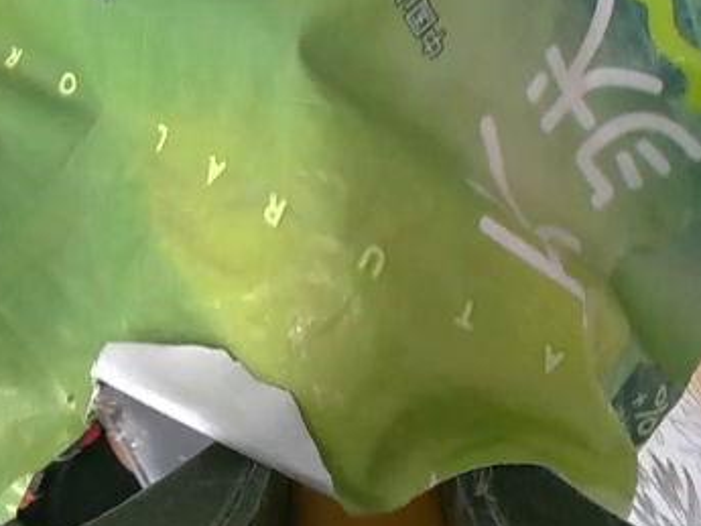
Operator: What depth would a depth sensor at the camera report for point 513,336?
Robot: 0.106 m
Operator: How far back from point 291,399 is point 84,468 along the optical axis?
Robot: 0.962 m
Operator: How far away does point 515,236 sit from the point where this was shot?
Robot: 0.110 m
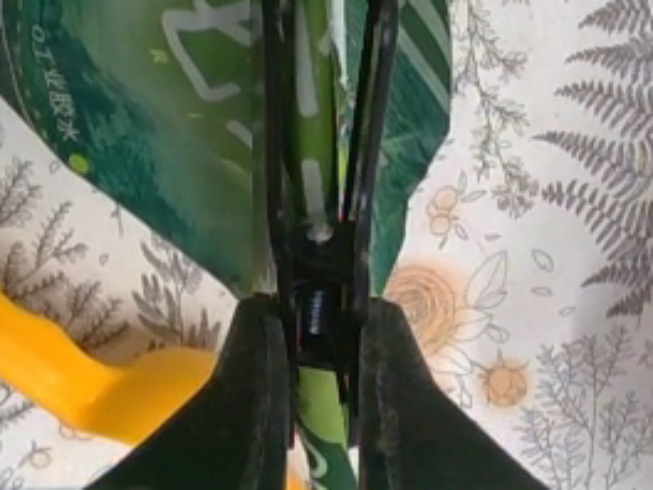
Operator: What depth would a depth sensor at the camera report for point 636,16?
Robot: 0.347 m
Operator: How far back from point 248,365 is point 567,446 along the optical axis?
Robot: 0.304 m
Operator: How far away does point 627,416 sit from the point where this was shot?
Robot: 0.416 m
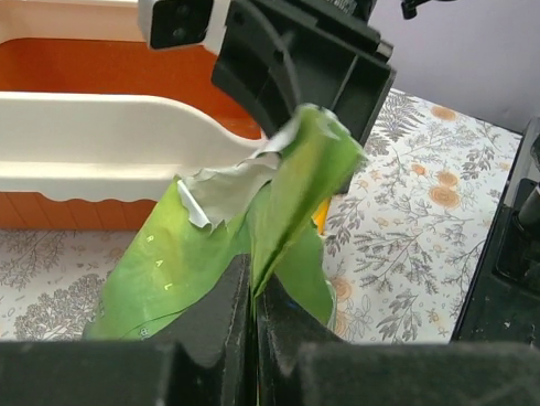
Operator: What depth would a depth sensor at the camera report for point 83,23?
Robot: 0.519 m
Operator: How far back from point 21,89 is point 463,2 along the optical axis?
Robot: 0.151 m
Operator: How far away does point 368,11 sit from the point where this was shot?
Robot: 0.295 m
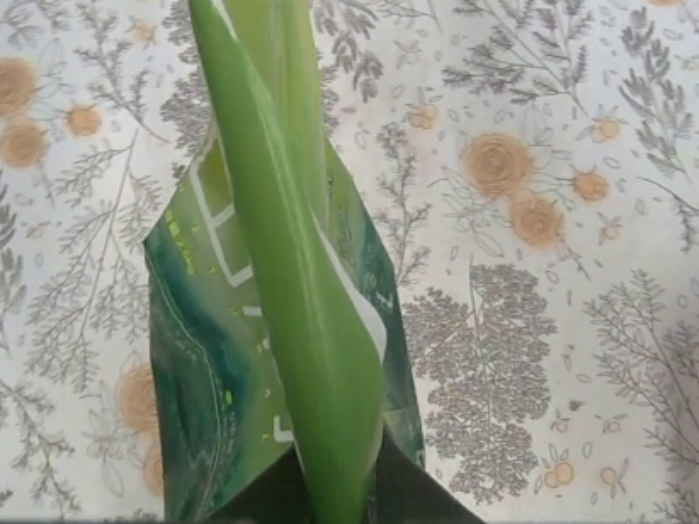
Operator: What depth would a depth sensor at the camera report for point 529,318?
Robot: 0.373 m
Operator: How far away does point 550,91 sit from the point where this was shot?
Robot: 0.410 m
